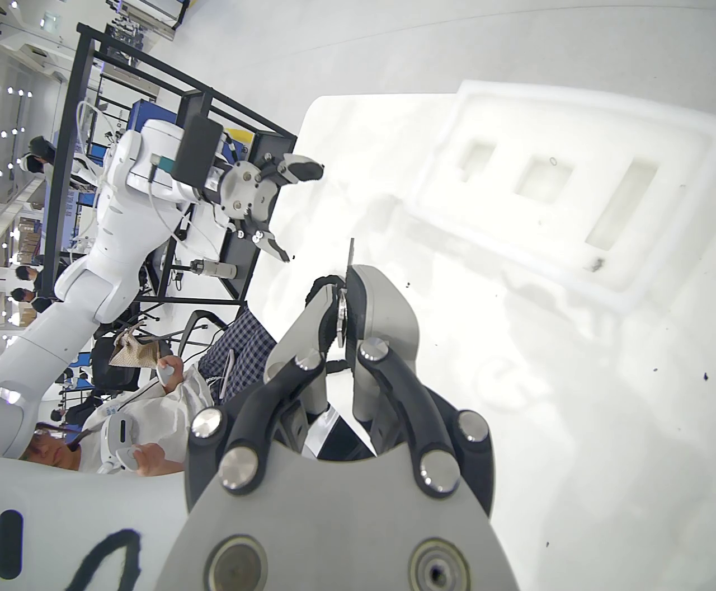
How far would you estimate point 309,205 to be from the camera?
0.642 m

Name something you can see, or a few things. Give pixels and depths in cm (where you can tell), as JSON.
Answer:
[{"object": "tray", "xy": [560, 184], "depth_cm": 29.4}, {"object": "thin metal key", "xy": [349, 262]}]

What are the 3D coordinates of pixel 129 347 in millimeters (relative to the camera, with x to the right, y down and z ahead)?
(-1469, 421, 1732)

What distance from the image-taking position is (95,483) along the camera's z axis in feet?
1.077

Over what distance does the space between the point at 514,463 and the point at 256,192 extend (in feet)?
1.579

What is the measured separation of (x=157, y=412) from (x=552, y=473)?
1038 mm

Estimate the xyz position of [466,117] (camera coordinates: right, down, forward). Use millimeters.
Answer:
(170, -241, 369)

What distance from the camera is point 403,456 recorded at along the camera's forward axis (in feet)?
0.202

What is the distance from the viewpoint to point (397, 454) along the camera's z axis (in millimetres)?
62

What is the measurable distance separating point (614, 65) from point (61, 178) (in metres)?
1.864

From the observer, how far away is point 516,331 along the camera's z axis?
0.338m

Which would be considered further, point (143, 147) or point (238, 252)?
point (238, 252)

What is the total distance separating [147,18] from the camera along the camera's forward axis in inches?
132.74

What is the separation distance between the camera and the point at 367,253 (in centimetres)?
51.4

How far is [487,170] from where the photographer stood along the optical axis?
349mm

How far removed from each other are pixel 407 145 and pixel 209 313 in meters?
0.978

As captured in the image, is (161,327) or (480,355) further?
(161,327)
